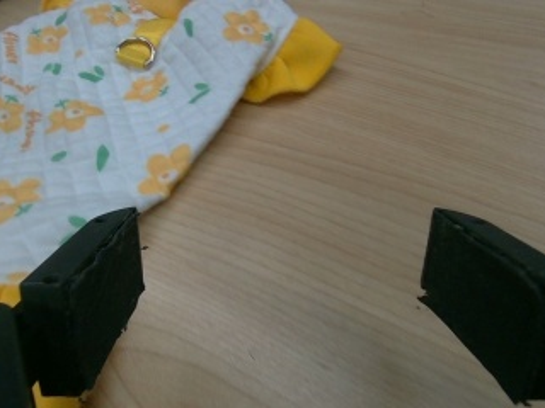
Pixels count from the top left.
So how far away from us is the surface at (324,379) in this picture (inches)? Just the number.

4.8

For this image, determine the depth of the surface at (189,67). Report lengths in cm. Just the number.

20.5

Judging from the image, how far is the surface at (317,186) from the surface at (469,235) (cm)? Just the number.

9.5

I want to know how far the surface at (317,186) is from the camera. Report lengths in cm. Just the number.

17.3

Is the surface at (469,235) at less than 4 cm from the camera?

No.

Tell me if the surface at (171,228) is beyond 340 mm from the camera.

No.

